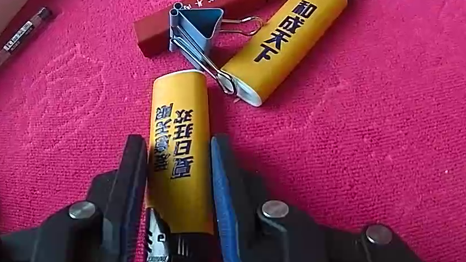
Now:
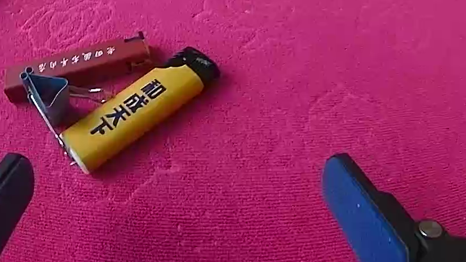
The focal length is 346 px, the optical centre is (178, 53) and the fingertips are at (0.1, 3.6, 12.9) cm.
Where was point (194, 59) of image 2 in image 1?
out of view
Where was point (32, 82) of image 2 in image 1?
[185, 17]
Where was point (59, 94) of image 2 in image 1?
[216, 26]
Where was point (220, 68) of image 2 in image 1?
out of view
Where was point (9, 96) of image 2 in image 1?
[143, 50]
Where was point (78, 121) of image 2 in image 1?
[235, 54]
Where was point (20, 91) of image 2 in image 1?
[158, 40]
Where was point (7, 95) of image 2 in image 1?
[141, 49]
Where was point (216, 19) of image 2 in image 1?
out of view
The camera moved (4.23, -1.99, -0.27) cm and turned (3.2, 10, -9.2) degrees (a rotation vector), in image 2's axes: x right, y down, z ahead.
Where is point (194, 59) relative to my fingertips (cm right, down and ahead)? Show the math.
In image 1: out of view, so can't triangulate
Depth by eye ≈ 16.5 cm
Right of the camera = (x - centre x) · depth / focal length = (194 - 178) · 16.5 / 346 = 0.8 cm
Down from the camera = (y - centre y) · depth / focal length = (59 - 53) · 16.5 / 346 = 0.3 cm
From the fingertips = (right, down, depth) - fingertips = (0.8, 0.3, 16.5) - (0.1, 3.6, 12.9) = (0.7, -3.3, 3.6) cm
Between the fingers? no
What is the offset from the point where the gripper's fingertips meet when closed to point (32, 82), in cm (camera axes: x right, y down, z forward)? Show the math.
In image 1: (185, 17)
Lens distortion: too large to triangulate
Depth by eye ≈ 13.7 cm
Right of the camera ≈ -6.2 cm
Down from the camera ≈ 1.2 cm
From the fingertips = (right, down, depth) - fingertips = (-6.2, 1.2, 13.7) - (0.1, 3.6, 12.9) = (-6.3, -2.4, 0.8) cm
Between the fingers? no
